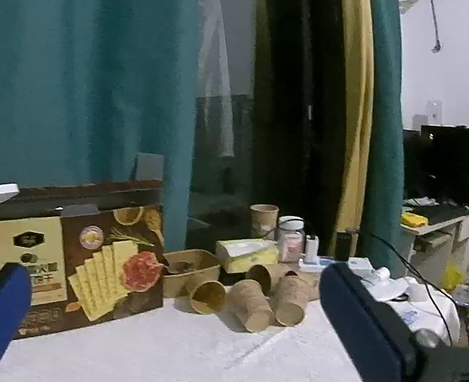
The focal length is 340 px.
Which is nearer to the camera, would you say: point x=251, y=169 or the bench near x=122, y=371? bench near x=122, y=371
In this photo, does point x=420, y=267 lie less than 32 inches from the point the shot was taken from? no
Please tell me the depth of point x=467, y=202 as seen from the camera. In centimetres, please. 164.8
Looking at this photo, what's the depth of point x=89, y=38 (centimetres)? 59.1
